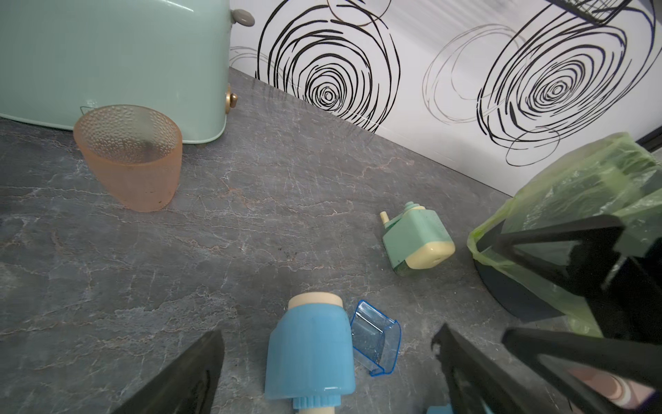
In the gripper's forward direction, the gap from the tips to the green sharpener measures 0.181 m.
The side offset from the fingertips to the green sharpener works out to 0.115 m right.
